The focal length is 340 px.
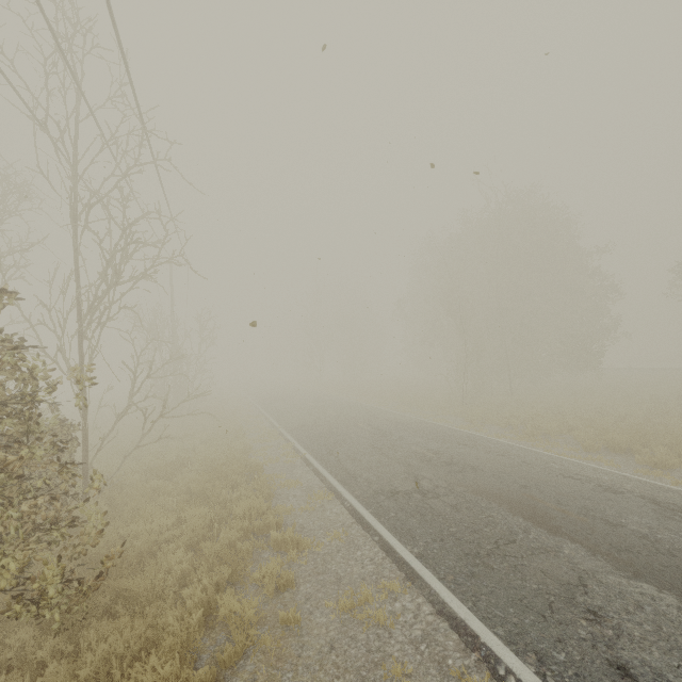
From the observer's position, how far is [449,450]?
1202 centimetres

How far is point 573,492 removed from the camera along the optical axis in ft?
26.4

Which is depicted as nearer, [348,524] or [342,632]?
[342,632]

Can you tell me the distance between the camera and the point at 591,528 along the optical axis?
646cm

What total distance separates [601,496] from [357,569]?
5.97m

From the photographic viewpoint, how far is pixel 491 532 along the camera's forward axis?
6570 millimetres

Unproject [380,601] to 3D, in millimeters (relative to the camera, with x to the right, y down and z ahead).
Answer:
(611, 3981, 5211)

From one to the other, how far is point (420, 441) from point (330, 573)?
808 centimetres

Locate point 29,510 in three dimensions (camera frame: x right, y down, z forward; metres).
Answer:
(-3.92, 2.14, 4.29)

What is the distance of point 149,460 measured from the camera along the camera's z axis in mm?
12008

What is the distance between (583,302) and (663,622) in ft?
89.7

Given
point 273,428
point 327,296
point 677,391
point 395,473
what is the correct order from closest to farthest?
point 395,473
point 273,428
point 677,391
point 327,296

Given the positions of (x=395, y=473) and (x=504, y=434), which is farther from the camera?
(x=504, y=434)

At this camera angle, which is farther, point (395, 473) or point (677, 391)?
point (677, 391)

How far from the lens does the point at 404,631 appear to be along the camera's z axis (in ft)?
15.3

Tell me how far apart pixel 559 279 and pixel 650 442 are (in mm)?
18014

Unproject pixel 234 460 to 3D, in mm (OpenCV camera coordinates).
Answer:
(-3406, 3851, 10953)

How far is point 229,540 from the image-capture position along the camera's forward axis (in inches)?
270

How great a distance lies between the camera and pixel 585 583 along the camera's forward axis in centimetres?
503

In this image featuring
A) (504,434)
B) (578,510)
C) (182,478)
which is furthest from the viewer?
(504,434)

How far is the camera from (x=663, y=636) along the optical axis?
4.06 m

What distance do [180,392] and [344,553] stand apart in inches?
834
